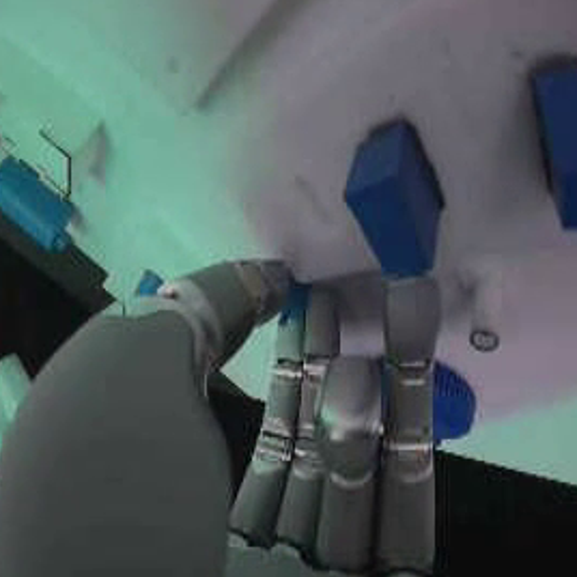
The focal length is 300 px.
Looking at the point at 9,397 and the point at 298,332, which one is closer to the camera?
the point at 298,332

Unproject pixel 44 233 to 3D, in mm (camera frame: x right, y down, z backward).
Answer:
(-156, -39, -147)

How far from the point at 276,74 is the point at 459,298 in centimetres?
7.7

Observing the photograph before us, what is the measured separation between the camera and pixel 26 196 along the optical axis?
13.4 cm

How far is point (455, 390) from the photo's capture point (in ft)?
0.389

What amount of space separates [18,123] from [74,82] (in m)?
0.032

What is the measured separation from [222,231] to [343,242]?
0.173ft

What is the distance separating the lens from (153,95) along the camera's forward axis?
0.082m

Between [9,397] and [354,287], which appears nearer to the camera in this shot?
[354,287]

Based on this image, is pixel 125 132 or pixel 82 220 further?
pixel 82 220

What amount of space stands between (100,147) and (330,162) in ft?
0.336

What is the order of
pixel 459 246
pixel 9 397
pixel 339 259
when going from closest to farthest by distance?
1. pixel 459 246
2. pixel 339 259
3. pixel 9 397

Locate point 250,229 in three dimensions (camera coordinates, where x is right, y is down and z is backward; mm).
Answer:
(-14, -19, -113)

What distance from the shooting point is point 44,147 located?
8.9 centimetres

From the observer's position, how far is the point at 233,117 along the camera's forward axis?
8.0 centimetres

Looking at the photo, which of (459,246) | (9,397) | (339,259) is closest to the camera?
(459,246)

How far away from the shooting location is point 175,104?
0.078 metres

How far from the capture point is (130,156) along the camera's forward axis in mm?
109

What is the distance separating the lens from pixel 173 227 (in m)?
0.136

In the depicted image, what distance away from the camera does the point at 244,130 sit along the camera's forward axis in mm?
82

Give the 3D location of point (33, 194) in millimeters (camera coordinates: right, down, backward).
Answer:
(-156, -60, -137)

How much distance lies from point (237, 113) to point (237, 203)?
0.032 m

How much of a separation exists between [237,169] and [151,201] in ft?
0.191
